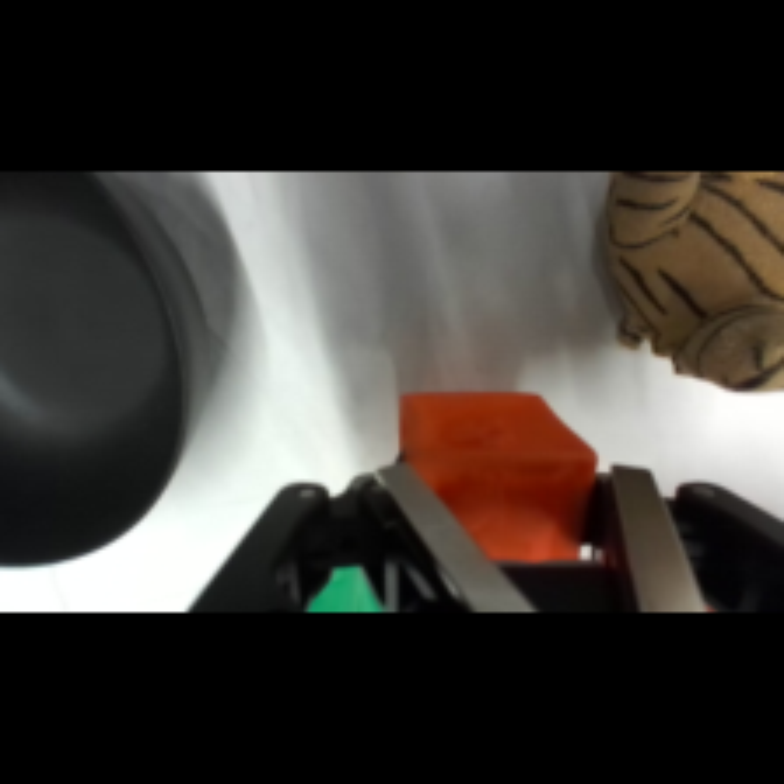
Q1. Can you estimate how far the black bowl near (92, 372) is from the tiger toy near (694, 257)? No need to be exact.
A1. ~10 inches

